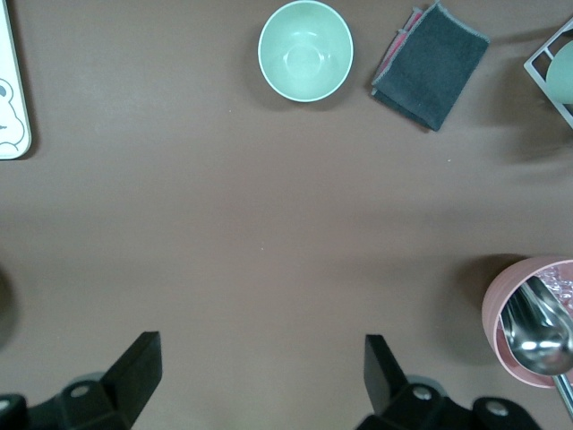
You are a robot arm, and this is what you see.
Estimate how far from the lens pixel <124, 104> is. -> 48.3 cm
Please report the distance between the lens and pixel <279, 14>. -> 43.2 cm
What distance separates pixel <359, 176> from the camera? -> 51.1 cm
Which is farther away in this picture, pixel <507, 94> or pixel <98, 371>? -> Pixel <98, 371>
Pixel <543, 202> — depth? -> 52.3 cm
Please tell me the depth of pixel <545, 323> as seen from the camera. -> 50.9 cm
